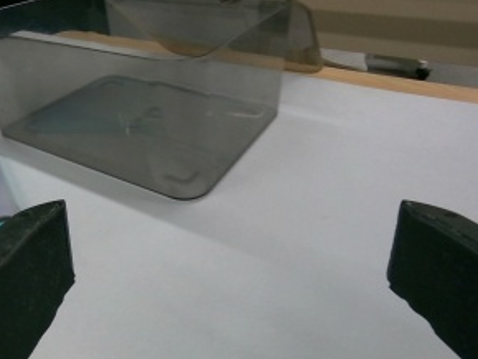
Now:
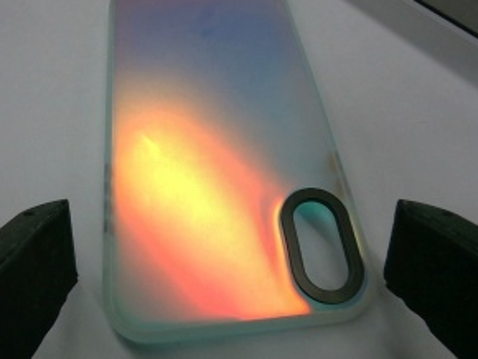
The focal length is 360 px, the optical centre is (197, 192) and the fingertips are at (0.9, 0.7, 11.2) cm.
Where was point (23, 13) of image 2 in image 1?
out of view
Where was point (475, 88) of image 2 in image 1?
[129, 205]
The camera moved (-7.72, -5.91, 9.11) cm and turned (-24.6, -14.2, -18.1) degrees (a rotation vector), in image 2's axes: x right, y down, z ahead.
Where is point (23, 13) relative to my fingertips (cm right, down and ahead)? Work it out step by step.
Same point in image 1: out of view, so can't triangulate
Estimated depth ≈ 16.5 cm
Right of the camera = (x − centre x) × depth / focal length = (23 − 197) × 16.5 / 360 = -8.0 cm
Down from the camera = (y − centre y) × depth / focal length = (13 − 192) × 16.5 / 360 = -8.2 cm
Offset = (right, down, depth) − fingertips = (-8.0, -8.2, 16.5) − (0.9, 0.7, 11.2) = (-8.9, -8.9, 5.3) cm
Would the fingertips close on that exact spot? no
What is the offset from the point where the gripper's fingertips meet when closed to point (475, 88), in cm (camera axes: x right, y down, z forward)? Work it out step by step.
Same point in image 1: (129, 205)
Lens distortion: small
With the camera's turn undone = (129, 205) rotated by (24.6, 14.2, 18.1) degrees = (242, 36)
Shift in x = 242 − 475 = -233 px
Pixels from centre = 242 − 197 = 45 px
Depth = (focal length × move right − pixels from centre × move ahead) / shift = (360 × (-7.72) − 45 × 9.11) / (-233) = (-2779.2 − 409.95) / (-233) = -3189.15 / (-233) = 13.7 cm
Right of the camera = (x − centre x) × depth / focal length = (475 − 197) × 13.7 / 360 = 10.6 cm
Down from the camera = (y − centre y) × depth / focal length = (88 − 192) × 13.7 / 360 = -4.0 cm
Offset = (right, down, depth) − fingertips = (10.6, -4.0, 13.7) − (0.9, 0.7, 11.2) = (9.7, -4.7, 2.5) cm
Would the fingertips close on that exact spot? no
